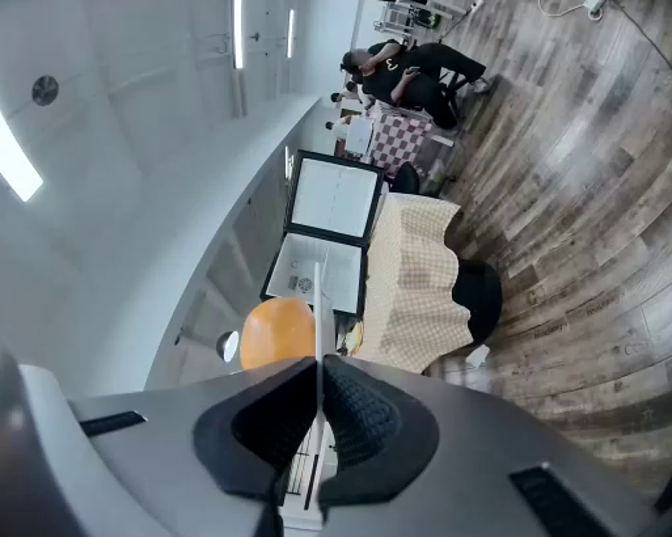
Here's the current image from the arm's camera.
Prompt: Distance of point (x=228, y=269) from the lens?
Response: 394.2 centimeters

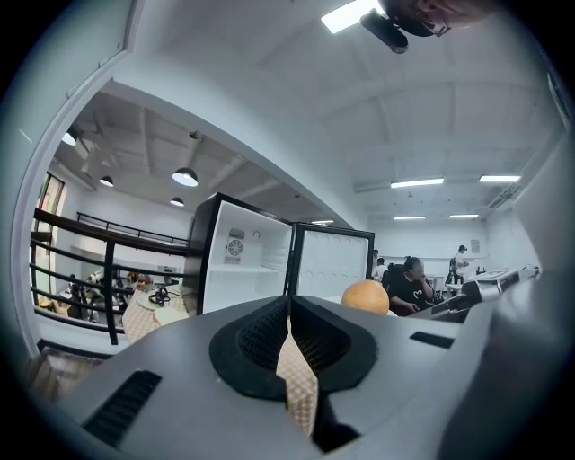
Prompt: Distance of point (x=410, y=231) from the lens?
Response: 418.0 centimeters

